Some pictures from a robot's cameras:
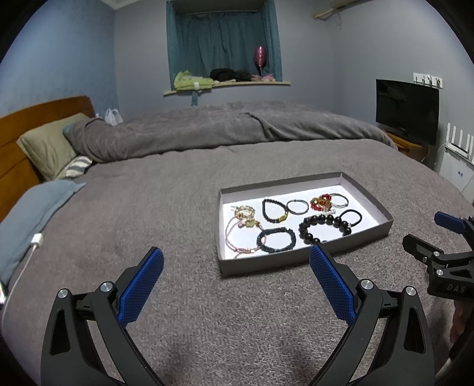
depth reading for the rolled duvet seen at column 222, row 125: 76.8 cm
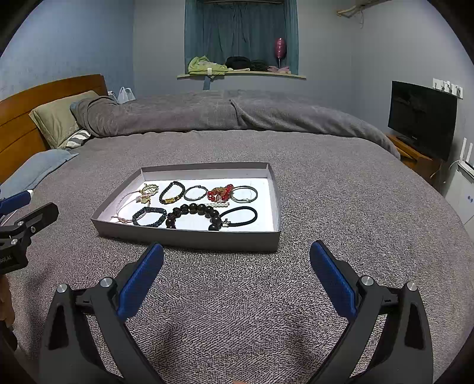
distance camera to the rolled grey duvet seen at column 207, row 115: 74.0 cm
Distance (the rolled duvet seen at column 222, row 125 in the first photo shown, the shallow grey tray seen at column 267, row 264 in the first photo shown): 68.5 cm
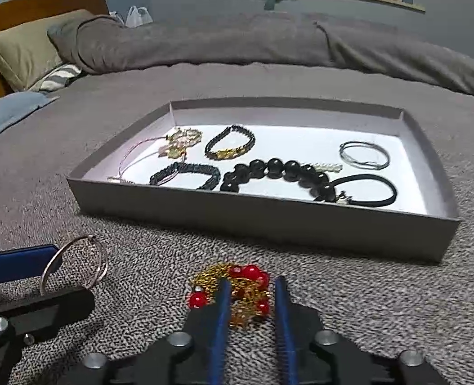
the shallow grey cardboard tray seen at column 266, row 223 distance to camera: 16.0 cm
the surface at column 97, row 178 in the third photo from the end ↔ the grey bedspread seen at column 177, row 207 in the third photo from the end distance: 53.8 cm
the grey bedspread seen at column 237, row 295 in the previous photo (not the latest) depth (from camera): 16.4 cm
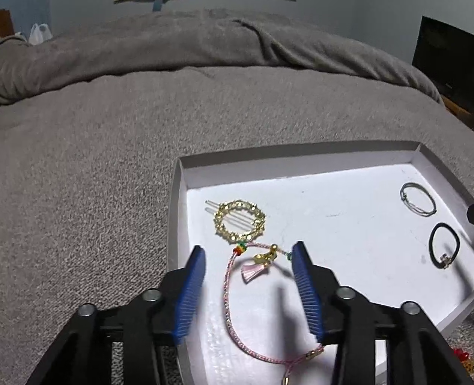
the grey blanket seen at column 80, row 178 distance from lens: 21.3 cm
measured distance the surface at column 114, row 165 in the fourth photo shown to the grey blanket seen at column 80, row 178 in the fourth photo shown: 4.2 cm
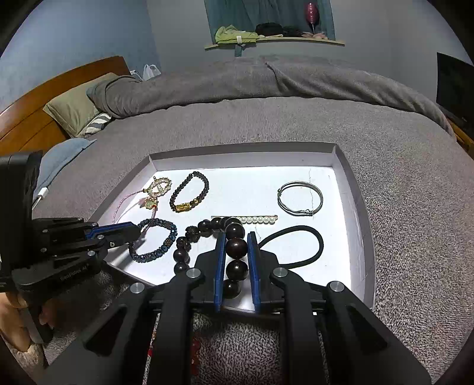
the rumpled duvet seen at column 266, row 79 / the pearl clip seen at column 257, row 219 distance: 55.4 cm
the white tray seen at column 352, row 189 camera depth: 14.9 cm
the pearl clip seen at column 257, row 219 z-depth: 17.8 cm
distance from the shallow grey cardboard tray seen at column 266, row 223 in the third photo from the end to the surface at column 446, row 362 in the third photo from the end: 12.6 cm
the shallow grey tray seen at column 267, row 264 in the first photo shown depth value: 22.6 cm
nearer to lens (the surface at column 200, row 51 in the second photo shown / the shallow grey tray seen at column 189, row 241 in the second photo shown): the shallow grey tray seen at column 189, row 241 in the second photo shown
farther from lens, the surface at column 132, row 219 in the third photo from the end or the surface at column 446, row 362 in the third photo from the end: the surface at column 132, row 219 in the third photo from the end
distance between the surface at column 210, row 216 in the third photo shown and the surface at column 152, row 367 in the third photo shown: 11.4 cm
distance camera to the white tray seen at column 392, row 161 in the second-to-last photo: 23.4 cm
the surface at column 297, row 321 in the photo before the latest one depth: 12.6 cm
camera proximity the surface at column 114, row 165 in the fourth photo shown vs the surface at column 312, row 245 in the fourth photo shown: the surface at column 312, row 245 in the fourth photo shown
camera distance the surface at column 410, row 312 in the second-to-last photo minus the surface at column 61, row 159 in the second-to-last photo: -17.9 cm
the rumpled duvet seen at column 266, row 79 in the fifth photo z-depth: 53.0 cm
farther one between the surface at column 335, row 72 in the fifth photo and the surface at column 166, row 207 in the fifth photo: the surface at column 335, row 72 in the fifth photo
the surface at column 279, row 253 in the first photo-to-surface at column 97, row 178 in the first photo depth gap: 40.2 cm
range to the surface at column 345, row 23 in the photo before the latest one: 173.4 cm
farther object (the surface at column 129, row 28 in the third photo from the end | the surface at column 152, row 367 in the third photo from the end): the surface at column 129, row 28 in the third photo from the end
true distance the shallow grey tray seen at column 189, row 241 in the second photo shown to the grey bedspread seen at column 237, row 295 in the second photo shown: 9.0 cm
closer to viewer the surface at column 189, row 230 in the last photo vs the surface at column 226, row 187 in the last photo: the surface at column 189, row 230 in the last photo
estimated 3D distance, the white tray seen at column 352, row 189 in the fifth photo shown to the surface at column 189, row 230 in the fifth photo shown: 16.5 cm
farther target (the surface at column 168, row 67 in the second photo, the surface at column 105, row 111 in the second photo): the surface at column 168, row 67 in the second photo
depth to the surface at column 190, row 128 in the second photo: 74.9 cm
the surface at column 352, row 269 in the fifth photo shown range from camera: 11.4 cm
